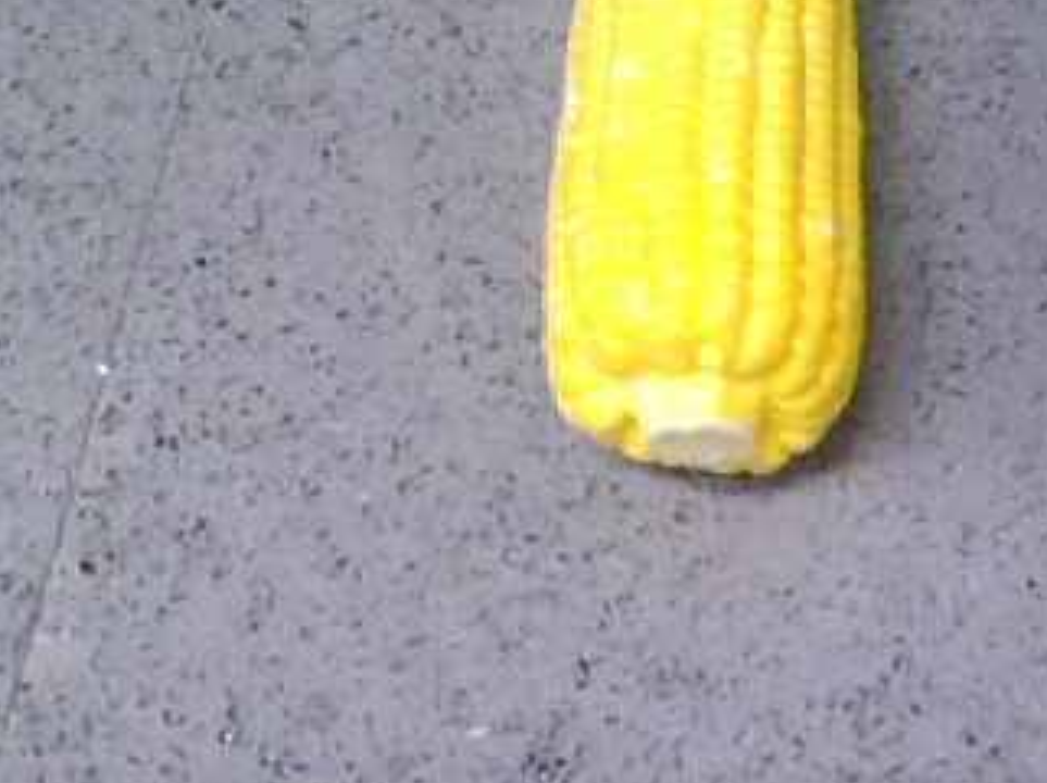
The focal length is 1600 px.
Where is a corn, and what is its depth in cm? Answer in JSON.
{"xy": [706, 265], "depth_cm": 23.9}
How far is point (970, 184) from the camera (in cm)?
30.1
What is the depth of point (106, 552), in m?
0.265
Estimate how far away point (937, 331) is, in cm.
28.5
